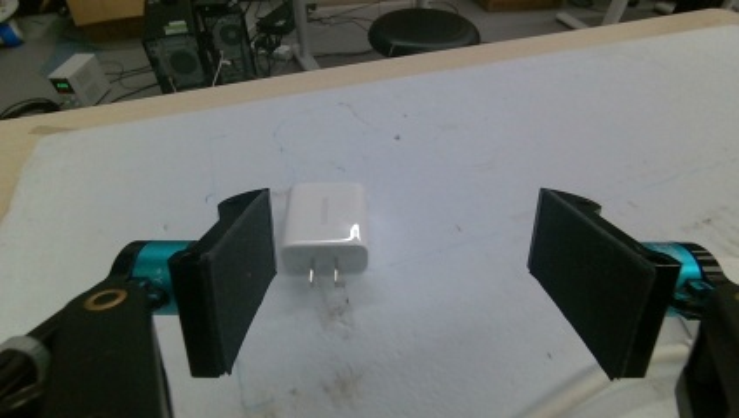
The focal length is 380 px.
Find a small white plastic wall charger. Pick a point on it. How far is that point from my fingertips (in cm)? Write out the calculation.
Where the fingertips would meet: pixel (403, 215), depth ~ 11.2 cm
Small white plastic wall charger: pixel (323, 229), depth ~ 20.4 cm
Ahead = object depth - fingertip depth = 20.4 - 11.2 = 9.2 cm
Right of the fingertips ~ -3.5 cm
Down from the fingertips ~ 0.9 cm
Straight-line distance = sqrt(ahead**2 + right**2 + down**2) = sqrt(9.2**2 + (-3.5)**2 + 0.9**2) = 9.9 cm
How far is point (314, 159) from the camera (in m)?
0.289
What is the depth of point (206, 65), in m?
1.341
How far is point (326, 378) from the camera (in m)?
0.179
